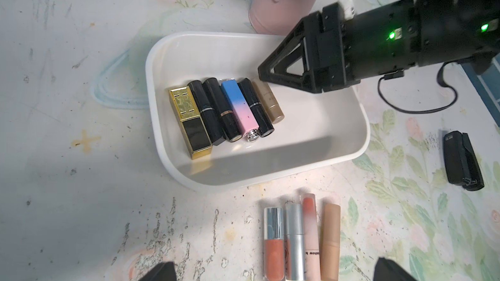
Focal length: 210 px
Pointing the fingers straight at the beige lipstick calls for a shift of 0.5 centimetres left and 0.5 centimetres up.
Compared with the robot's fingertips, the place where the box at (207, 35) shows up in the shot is higher.
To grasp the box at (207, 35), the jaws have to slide left.
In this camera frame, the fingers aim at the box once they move up.
